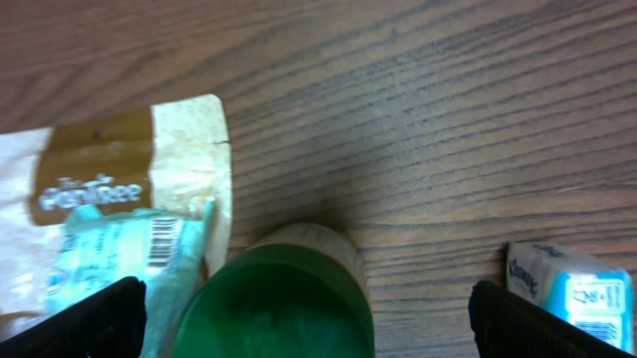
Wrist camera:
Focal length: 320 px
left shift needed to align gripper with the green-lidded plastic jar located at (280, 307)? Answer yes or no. Yes.
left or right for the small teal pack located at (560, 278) Right.
